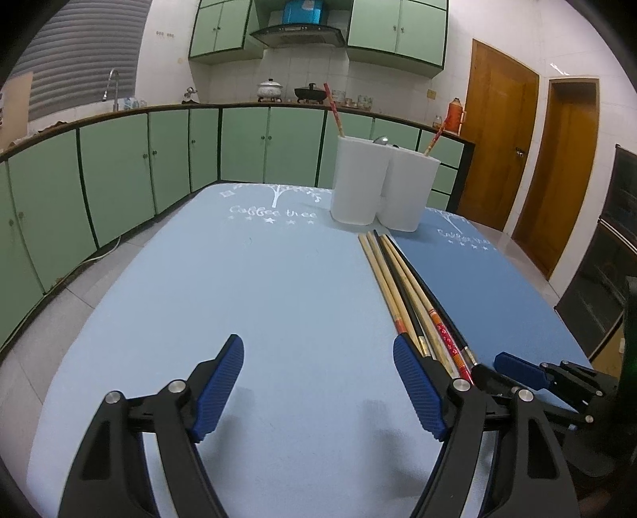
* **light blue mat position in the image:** <239, 299>
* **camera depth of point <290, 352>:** 6.5 inches
